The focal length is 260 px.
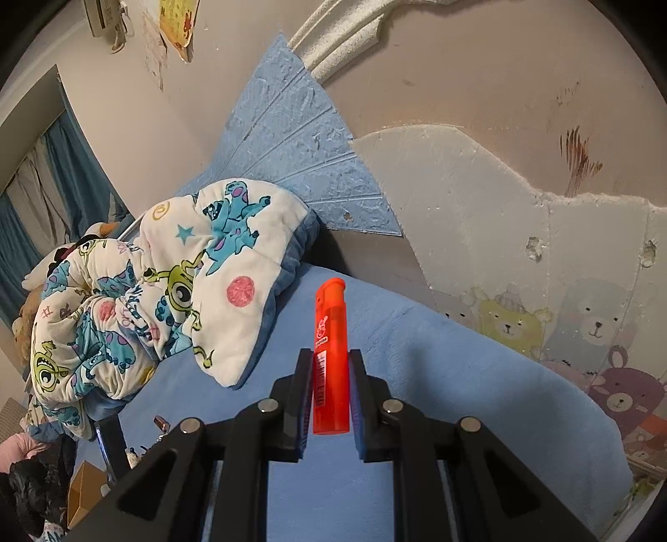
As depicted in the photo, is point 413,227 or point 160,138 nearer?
point 413,227

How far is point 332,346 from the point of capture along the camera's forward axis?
11.6 centimetres

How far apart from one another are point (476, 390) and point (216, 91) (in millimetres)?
816

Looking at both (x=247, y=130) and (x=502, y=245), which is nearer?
(x=502, y=245)

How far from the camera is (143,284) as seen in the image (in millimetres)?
670

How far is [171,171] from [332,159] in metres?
1.09

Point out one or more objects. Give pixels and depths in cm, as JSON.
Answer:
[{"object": "blue sheet", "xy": [459, 375], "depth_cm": 19.1}, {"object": "wall", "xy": [500, 209], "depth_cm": 22.4}, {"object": "translucent orange lighter", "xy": [329, 334], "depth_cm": 12.2}, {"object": "cartoon-print blanket", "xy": [167, 292], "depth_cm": 61.6}]

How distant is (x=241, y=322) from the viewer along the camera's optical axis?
0.37m

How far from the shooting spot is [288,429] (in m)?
0.07

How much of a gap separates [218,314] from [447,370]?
0.33m

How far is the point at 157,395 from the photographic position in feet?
1.61

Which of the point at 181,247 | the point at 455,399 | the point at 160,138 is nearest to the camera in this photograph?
the point at 455,399

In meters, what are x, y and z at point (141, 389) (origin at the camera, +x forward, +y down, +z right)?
(0.581, 0.312, -0.570)

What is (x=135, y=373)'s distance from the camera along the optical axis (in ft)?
1.90

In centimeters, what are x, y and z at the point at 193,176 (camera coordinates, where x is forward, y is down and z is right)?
(110.2, -57.0, -69.9)

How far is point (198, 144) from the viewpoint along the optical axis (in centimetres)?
101.2

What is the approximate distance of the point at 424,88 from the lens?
7.36 inches

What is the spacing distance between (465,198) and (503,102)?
13.1 cm
